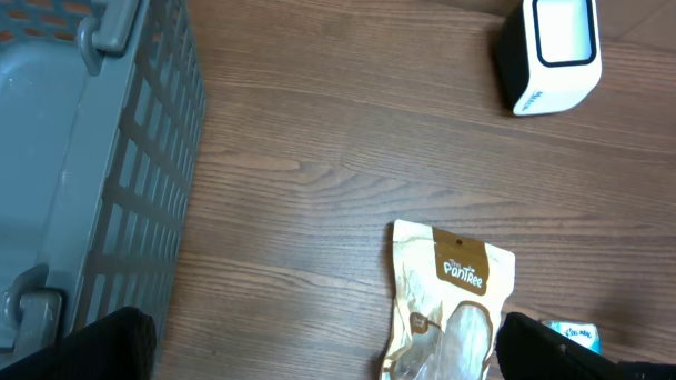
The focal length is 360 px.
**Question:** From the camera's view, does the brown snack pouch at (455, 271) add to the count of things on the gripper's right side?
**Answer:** yes

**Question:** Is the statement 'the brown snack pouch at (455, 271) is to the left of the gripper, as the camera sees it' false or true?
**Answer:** false

